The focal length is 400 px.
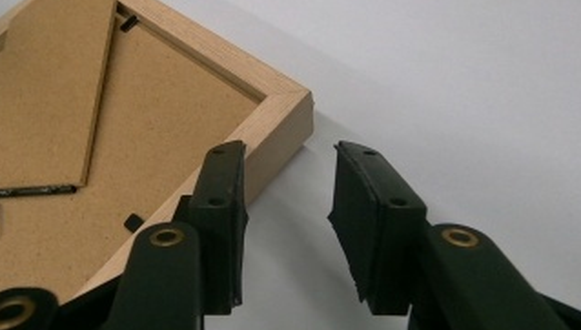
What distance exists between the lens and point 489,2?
169mm

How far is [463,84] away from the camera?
15.1 cm

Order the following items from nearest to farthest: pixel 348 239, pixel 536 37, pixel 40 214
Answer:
pixel 348 239, pixel 40 214, pixel 536 37

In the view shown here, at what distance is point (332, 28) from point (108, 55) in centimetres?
9.0

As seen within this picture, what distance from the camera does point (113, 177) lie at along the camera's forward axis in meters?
0.114

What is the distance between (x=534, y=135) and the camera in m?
0.141

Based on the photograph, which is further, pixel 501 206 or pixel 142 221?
pixel 501 206

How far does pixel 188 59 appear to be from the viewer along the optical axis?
0.426 ft

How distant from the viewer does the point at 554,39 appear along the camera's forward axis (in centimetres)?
15.9

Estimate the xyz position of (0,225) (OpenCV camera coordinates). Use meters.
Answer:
(-0.086, 0.018, 0.110)

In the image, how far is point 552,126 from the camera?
0.467 ft

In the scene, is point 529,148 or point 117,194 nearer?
point 117,194

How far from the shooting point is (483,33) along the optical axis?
162 mm

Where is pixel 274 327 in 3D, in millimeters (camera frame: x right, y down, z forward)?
(-5, 48, 119)

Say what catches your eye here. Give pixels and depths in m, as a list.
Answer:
- rail (272, 121): 0.101 m

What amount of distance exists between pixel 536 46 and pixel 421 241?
126 mm

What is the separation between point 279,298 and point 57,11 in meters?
0.130

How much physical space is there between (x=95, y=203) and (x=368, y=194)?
8.0cm
